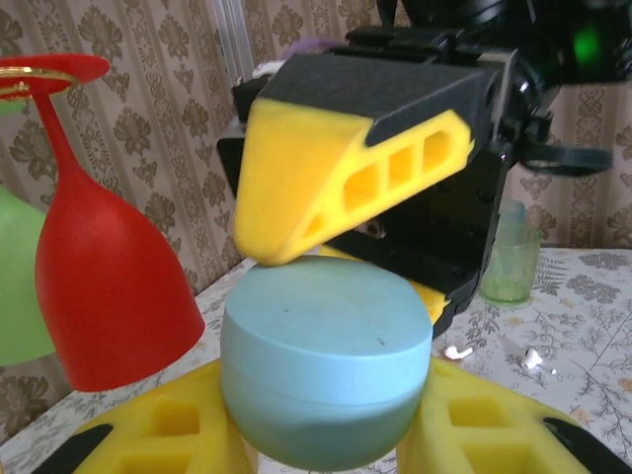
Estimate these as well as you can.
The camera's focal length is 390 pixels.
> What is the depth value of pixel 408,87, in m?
Approximately 0.086 meters
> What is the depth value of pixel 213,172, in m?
Approximately 0.751 meters
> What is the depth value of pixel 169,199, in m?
Approximately 0.655 meters
